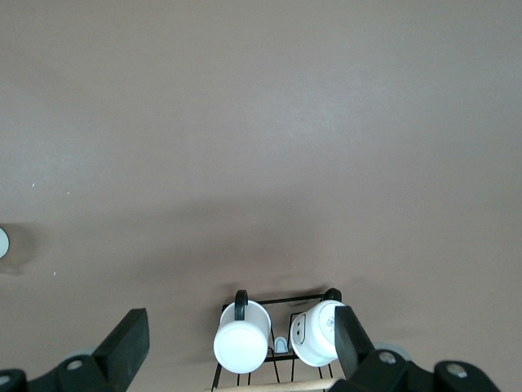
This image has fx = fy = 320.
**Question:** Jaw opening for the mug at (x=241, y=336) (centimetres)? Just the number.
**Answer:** 7.8

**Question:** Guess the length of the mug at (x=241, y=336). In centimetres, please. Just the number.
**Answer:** 11.9

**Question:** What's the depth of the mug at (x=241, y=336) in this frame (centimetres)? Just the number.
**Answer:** 48.5

